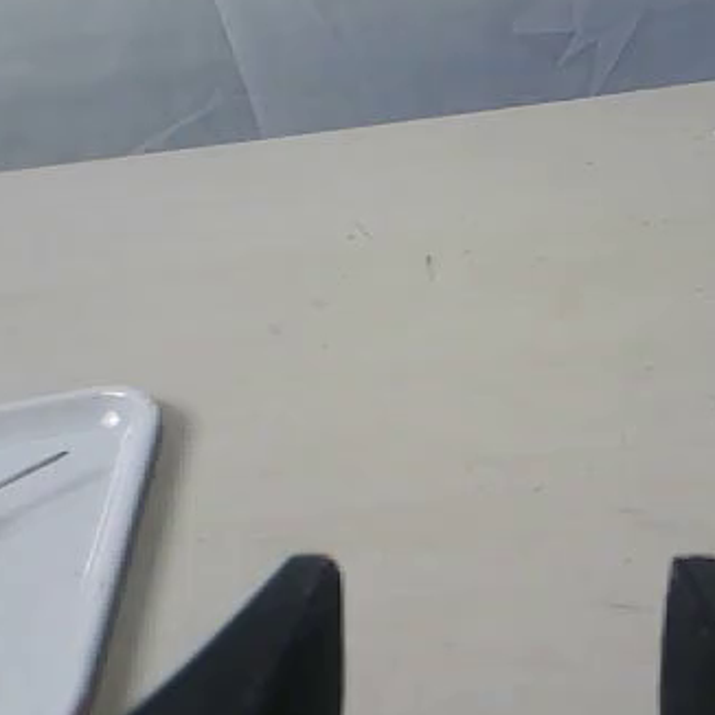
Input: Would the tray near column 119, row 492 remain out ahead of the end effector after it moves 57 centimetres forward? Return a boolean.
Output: False
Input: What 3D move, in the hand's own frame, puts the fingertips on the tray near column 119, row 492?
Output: 15 centimetres to the left, 13 centimetres down, 27 centimetres forward.
